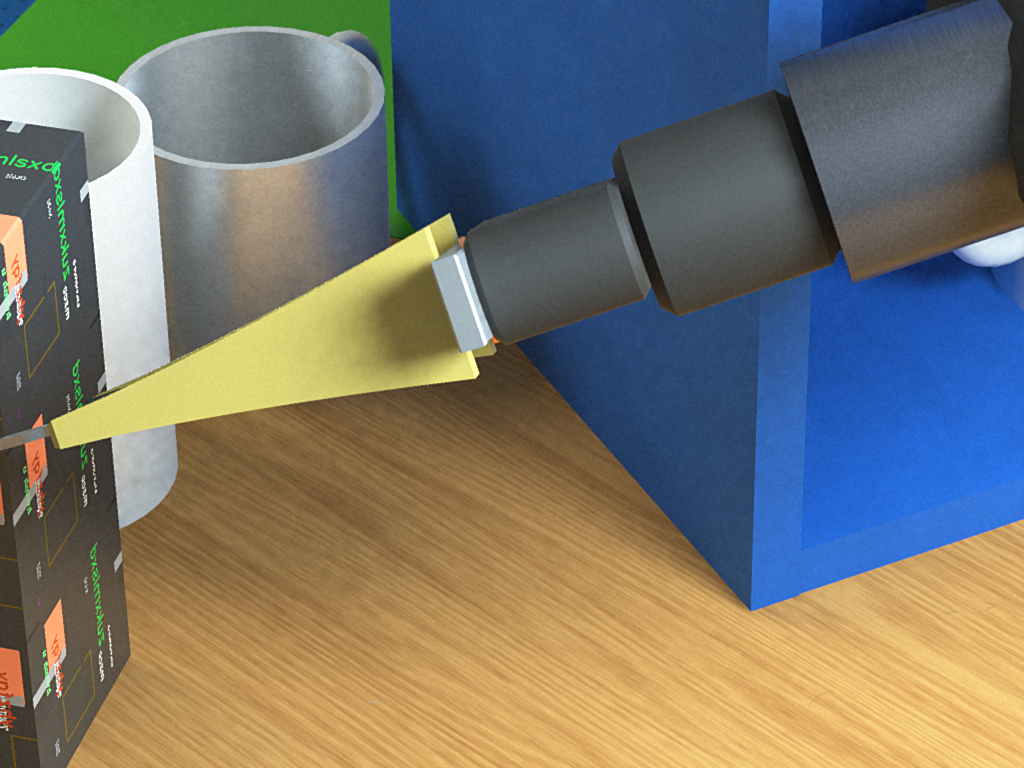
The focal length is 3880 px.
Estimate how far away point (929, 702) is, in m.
1.017
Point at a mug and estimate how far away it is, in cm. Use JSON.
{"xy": [265, 210], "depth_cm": 109.0}
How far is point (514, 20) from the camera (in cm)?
108.4
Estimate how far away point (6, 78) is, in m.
1.064
